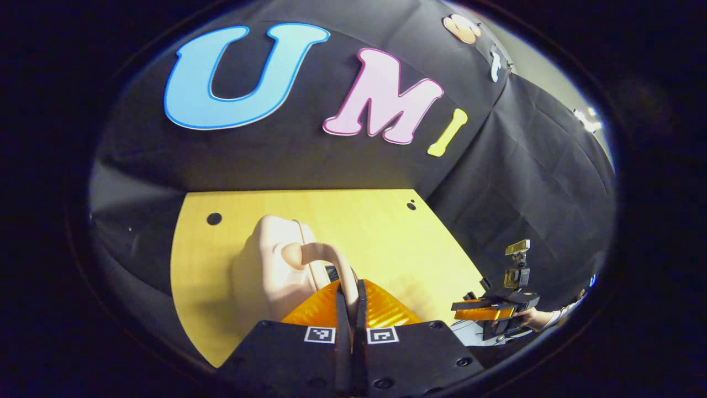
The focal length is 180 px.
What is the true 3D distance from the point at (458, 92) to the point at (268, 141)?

The straight-line distance between the point at (458, 92) and the point at (268, 141) is 639mm.

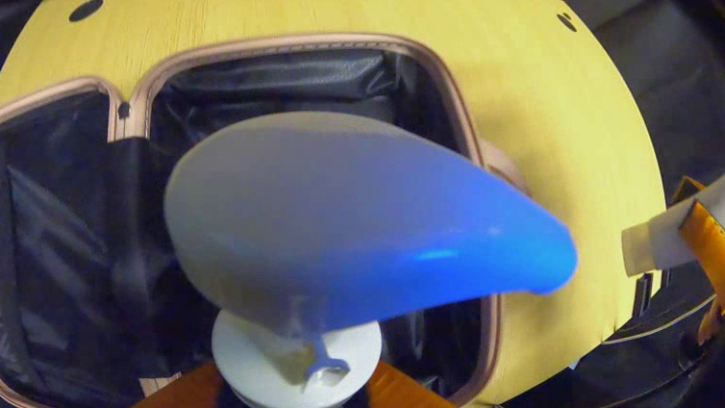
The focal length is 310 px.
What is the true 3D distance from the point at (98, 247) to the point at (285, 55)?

The straight-line distance between the point at (98, 247) and the point at (285, 55) is 206mm.

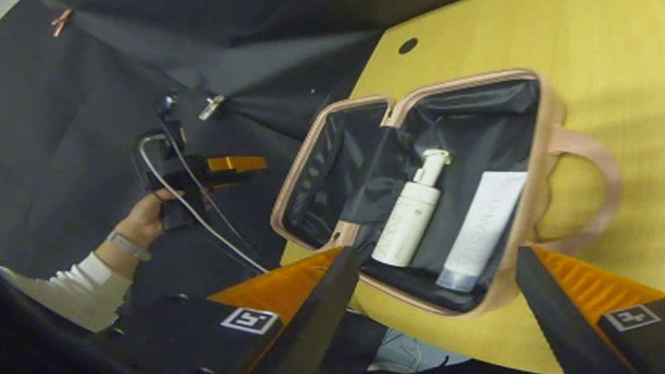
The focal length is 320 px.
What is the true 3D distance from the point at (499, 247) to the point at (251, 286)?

The straight-line distance between the point at (499, 247) and the point at (251, 286) is 239mm.

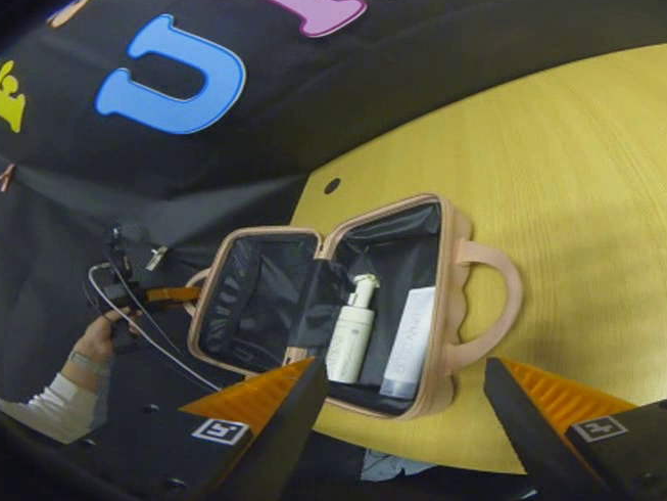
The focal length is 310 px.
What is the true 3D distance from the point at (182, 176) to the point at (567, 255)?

The straight-line distance between the point at (182, 176) and the point at (567, 255) is 747mm.

